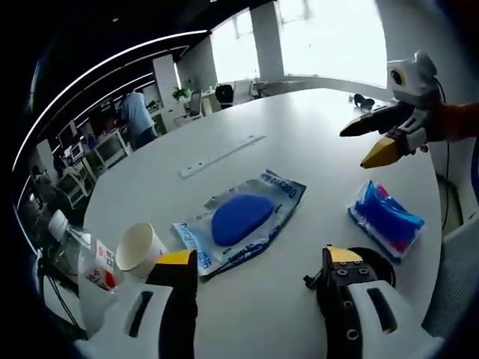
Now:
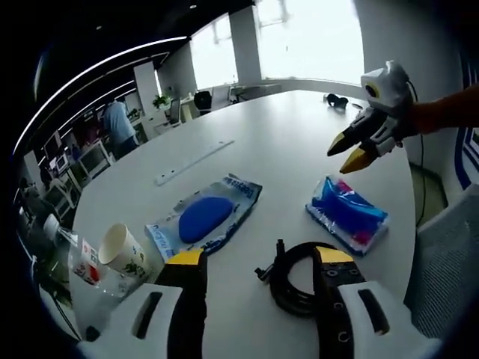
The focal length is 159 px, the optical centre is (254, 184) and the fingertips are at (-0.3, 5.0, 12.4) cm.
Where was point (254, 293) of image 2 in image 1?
[298, 300]
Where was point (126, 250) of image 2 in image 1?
[152, 255]
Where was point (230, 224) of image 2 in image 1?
[273, 225]
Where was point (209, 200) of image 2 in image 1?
[246, 199]
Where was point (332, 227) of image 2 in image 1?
[373, 233]
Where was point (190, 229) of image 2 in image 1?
[226, 231]
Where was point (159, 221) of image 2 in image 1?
[188, 219]
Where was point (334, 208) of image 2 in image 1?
[375, 213]
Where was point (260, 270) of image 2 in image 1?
[309, 278]
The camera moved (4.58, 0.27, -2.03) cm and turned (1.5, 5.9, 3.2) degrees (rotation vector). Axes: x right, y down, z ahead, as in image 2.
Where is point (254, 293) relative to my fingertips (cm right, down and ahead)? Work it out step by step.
In image 1: (298, 300)
Lens distortion: too large to triangulate
Estimated depth ≈ 16.7 cm
Right of the camera ≈ 0.0 cm
Down from the camera ≈ 13.9 cm
Offset = (right, down, depth) - fingertips = (0.0, 13.9, 16.7) - (-0.3, 5.0, 12.4) = (0.3, 8.9, 4.3) cm
Is that point where the fingertips would close? no
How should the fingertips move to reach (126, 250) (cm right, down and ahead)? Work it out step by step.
In image 1: (152, 255)
Lens distortion: too large to triangulate
Estimated depth ≈ 14.9 cm
Right of the camera ≈ -17.5 cm
Down from the camera ≈ 9.1 cm
Offset = (right, down, depth) - fingertips = (-17.5, 9.1, 14.9) - (-0.3, 5.0, 12.4) = (-17.2, 4.1, 2.5) cm
Is that point where the fingertips would close? no
